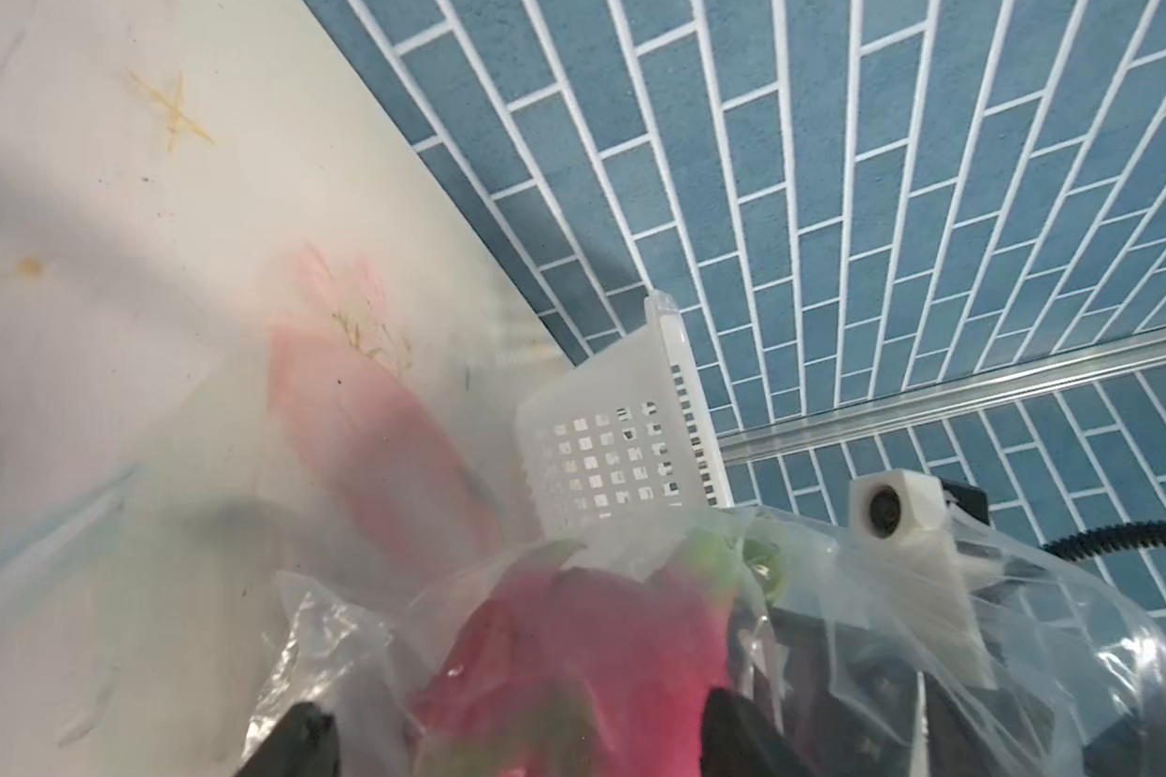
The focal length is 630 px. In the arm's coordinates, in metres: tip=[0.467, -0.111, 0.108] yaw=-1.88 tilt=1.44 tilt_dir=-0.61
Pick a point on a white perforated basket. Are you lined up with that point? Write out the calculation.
White perforated basket: at (617, 436)
Going straight down, the gripper lands at: (78, 775)
Gap right in the picture ≈ 0.183 m
Gap up in the picture ≈ 0.181 m
Picture right, in the arm's axes = (cos(yaw), sin(yaw)) = (cos(-1.88), sin(-1.88)) = (-0.304, -0.953)
Picture up, in the arm's axes = (-sin(yaw), cos(yaw)) = (0.953, -0.304)
Move = gap right × picture right + gap up × picture up = 0.183 × (-0.304, -0.953) + 0.181 × (0.953, -0.304) = (0.117, -0.229) m
Target = tip + move = (0.467, -0.111) + (0.117, -0.229) = (0.584, -0.340) m
Distance to move = √(0.117² + (-0.229)²) = 0.257 m
Lined up (within 0.02 m)? 0.257 ≥ 0.02, so no
